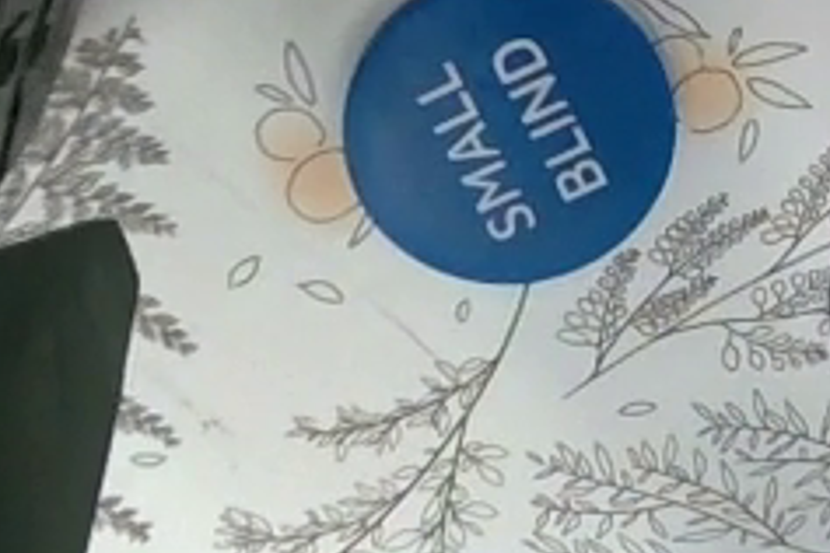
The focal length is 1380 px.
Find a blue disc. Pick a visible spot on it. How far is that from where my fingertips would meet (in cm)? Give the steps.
Where the fingertips would meet: at (478, 261), depth ≈ 14.9 cm
Blue disc: at (509, 127), depth ≈ 20.0 cm
Ahead = object depth - fingertip depth = 20.0 - 14.9 = 5.1 cm
Right of the fingertips ≈ 0.4 cm
Down from the fingertips ≈ -1.3 cm
Distance = √(ahead² + right² + down²) = √(5.1² + 0.4² + (-1.3)²) = 5.3 cm
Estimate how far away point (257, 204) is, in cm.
20.7
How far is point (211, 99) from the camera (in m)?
0.201
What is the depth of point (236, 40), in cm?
19.8
